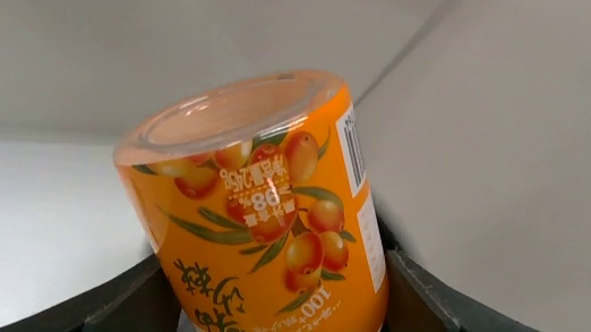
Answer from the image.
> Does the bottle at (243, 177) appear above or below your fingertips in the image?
above
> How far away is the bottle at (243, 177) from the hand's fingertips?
62 mm
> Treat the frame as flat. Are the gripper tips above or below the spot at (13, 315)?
above
